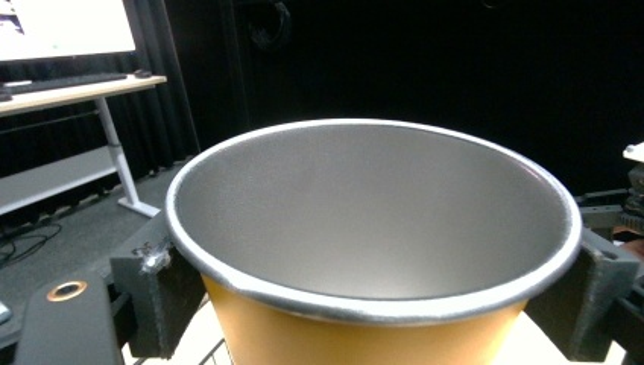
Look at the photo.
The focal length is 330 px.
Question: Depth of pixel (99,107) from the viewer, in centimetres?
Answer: 165.9 centimetres.

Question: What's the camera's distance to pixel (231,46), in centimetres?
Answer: 144.5 centimetres.

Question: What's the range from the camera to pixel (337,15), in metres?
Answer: 1.288 metres.

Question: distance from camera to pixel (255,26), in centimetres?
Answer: 149.2 centimetres.

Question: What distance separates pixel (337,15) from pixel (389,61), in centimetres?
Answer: 28.1 centimetres.

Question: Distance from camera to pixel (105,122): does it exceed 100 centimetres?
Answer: Yep.

